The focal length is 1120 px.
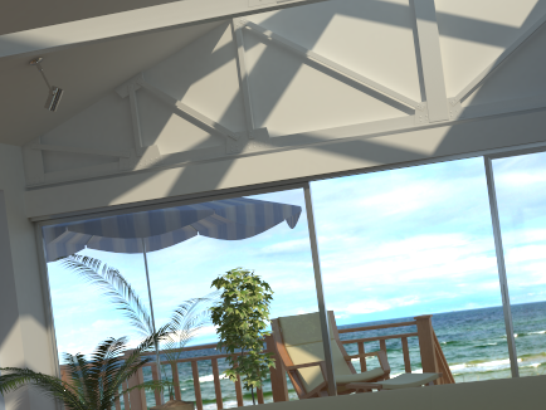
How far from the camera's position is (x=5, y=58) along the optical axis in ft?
14.1

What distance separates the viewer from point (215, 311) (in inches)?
306

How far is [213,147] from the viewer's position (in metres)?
8.25

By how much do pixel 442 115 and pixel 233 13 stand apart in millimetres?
3973

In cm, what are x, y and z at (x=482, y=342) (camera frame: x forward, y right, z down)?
(1415, 269, 177)

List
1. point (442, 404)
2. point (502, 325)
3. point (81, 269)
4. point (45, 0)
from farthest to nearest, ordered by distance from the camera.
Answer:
point (502, 325) → point (81, 269) → point (45, 0) → point (442, 404)

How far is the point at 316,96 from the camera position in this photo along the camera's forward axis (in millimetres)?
8104

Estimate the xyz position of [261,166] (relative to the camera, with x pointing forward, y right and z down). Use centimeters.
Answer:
(810, -8, -27)

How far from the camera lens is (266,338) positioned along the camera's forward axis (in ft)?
26.8

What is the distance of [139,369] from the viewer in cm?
843

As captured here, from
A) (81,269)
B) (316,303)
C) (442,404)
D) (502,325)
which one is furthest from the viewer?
(502,325)

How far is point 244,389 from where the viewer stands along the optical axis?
8197mm

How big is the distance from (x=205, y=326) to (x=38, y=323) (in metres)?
1.29

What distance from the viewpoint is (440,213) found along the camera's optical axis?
47.0ft

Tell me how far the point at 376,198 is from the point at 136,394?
21.9 ft

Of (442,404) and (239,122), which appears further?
(239,122)

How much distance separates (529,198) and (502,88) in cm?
79

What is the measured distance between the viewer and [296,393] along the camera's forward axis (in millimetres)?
8085

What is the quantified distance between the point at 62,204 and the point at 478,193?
7.14 m

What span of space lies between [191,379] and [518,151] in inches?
115

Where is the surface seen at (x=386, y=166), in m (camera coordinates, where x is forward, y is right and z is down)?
(7.88, 0.81, -0.27)

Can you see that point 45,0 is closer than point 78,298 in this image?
Yes
